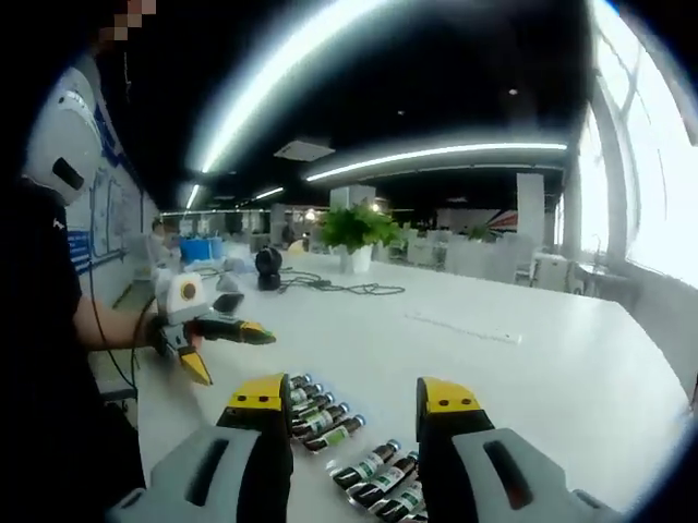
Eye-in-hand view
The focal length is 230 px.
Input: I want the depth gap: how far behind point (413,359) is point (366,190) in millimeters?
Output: Looks like 5281 mm.
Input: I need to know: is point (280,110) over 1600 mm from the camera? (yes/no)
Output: yes
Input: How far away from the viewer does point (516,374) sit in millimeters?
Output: I'd estimate 270 mm.
